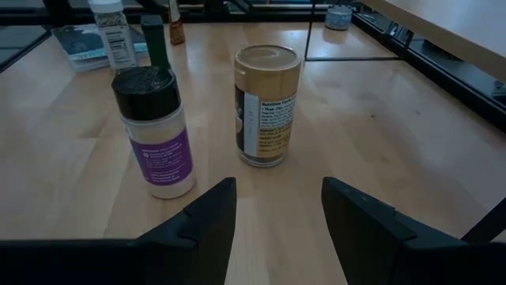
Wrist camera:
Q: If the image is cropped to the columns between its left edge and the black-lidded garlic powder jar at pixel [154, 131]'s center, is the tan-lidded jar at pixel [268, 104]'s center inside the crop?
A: no
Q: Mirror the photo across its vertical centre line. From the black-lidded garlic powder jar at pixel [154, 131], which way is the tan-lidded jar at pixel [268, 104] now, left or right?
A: left
